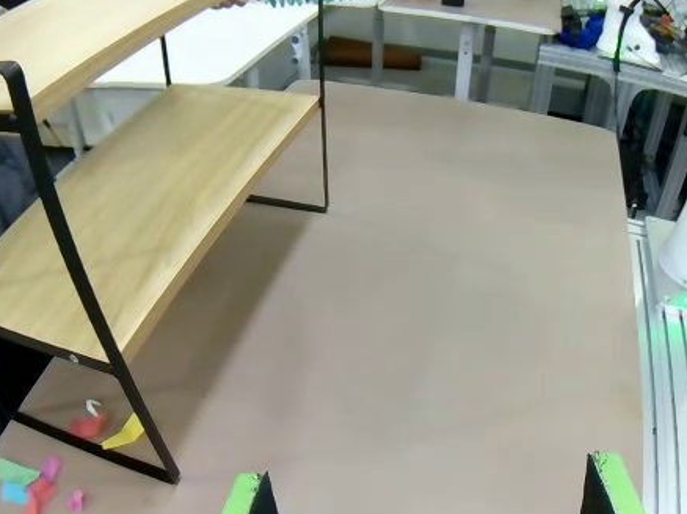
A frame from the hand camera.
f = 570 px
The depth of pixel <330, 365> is 0.54 metres.
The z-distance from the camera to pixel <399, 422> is 0.49 metres.
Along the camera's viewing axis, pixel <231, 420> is 0.49 metres out.
